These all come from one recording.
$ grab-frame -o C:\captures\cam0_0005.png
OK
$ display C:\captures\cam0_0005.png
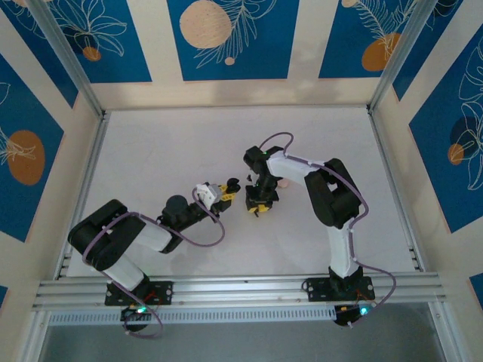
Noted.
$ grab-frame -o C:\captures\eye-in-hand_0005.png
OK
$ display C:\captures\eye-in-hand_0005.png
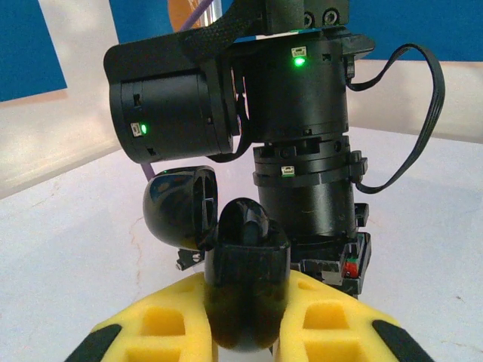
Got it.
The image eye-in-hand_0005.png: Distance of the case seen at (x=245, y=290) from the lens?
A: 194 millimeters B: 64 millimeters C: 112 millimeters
B
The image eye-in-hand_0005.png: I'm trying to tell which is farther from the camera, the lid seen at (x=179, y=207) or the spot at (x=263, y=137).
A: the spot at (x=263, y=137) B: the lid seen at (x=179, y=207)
A
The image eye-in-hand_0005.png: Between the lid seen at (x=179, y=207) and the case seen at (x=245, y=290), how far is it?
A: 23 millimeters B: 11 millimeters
A
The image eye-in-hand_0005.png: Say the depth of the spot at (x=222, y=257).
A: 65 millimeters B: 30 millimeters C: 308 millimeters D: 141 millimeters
A
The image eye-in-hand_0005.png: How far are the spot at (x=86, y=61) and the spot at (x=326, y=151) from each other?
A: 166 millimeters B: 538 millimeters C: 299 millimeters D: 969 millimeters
B
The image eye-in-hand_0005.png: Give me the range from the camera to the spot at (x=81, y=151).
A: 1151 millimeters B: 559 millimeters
B
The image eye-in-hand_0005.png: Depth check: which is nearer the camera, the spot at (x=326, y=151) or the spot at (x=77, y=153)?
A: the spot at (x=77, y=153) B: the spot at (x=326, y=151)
B
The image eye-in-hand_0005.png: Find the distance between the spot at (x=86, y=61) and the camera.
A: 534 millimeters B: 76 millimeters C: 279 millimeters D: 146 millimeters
A
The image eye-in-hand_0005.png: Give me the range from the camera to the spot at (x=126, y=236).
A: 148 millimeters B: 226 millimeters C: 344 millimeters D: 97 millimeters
C
